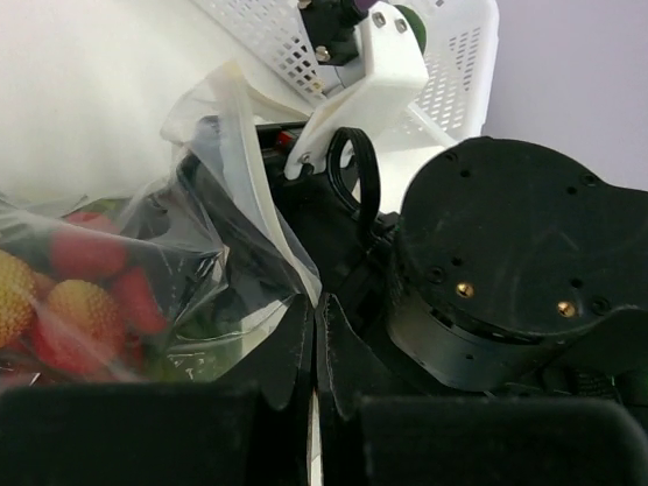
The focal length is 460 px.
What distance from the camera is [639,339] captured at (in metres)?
0.109

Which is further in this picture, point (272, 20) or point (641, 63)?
point (641, 63)

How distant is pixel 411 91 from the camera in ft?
0.580

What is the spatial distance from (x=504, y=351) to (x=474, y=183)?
0.137ft

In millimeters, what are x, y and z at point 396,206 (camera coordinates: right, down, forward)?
(76, -38, 479)

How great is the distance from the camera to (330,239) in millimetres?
183

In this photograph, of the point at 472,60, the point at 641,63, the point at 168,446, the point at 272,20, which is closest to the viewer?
the point at 168,446

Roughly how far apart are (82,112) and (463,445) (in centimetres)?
33.7

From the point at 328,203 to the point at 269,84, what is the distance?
10.26 inches

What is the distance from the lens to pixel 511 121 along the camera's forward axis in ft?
2.087

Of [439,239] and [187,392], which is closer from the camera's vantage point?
[187,392]

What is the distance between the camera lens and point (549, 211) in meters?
0.112

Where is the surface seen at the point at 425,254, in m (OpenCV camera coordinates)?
(0.024, 0.003, 0.108)

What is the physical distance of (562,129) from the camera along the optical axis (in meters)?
0.591

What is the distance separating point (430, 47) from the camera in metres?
0.540

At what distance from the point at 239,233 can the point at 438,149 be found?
1.423 feet

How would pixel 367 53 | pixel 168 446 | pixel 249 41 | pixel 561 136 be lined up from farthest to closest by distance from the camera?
pixel 561 136 → pixel 249 41 → pixel 367 53 → pixel 168 446

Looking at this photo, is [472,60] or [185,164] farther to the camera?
[472,60]

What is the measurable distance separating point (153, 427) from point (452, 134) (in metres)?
0.427

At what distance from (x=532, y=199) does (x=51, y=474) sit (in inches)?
4.41

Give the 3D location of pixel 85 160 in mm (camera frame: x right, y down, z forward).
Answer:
(-158, -55, 296)

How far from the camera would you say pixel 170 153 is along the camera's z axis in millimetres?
331

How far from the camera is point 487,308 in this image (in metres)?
0.099
